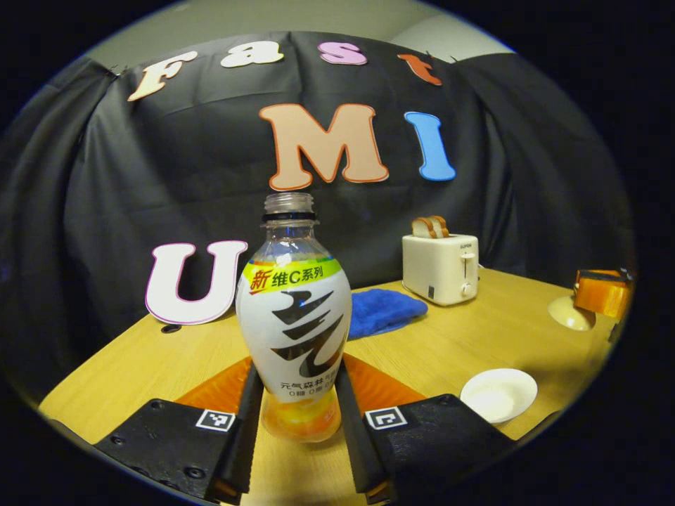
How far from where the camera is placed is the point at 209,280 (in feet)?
2.059

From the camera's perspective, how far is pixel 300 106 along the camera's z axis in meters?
0.614

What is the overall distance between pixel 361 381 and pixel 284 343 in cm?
5.0

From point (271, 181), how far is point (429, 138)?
615 millimetres

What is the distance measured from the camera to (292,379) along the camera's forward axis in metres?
0.092

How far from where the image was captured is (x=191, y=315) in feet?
1.513

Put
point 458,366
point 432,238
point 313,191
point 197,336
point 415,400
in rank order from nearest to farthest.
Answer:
1. point 415,400
2. point 458,366
3. point 197,336
4. point 432,238
5. point 313,191

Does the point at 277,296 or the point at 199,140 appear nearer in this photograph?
the point at 277,296

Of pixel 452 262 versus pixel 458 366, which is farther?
pixel 452 262

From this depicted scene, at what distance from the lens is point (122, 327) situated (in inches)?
18.29

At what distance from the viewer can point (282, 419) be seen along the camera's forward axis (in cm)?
10.4

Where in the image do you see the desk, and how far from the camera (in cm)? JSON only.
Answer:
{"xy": [467, 344], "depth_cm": 29.3}

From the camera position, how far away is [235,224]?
0.641 metres

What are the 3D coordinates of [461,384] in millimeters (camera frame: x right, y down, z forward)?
(166, 181, 205)

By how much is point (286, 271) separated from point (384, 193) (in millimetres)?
662

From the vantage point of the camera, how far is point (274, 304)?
85mm

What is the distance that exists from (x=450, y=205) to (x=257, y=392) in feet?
2.792

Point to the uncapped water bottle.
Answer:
(294, 315)

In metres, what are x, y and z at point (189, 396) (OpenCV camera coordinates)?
(-0.066, 0.079, 0.069)
